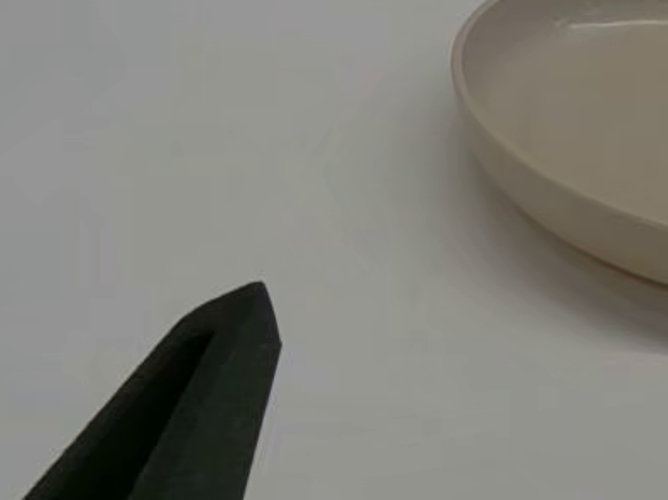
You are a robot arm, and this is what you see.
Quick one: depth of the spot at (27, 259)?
13.4in from the camera.

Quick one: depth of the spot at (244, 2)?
18.8in from the camera.

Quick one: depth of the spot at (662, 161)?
13.9in from the camera.

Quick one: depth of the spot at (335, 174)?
14.4in from the camera.

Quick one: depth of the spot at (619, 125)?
14.6in from the camera.

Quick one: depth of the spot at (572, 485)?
9.8in from the camera.

